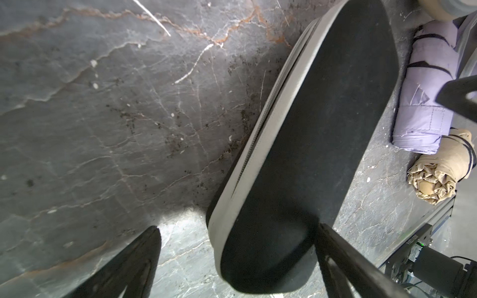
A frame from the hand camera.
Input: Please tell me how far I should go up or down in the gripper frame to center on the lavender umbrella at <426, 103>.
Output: up 4cm
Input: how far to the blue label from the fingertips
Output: I don't see any blue label in this image.
